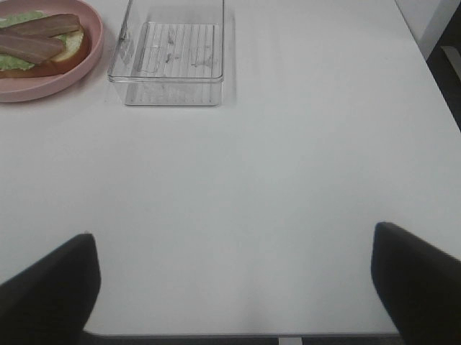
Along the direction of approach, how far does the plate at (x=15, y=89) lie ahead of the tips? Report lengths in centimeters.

Approx. 35.9 centimeters

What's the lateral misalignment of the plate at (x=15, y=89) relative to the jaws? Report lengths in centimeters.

Left 26.0 centimeters

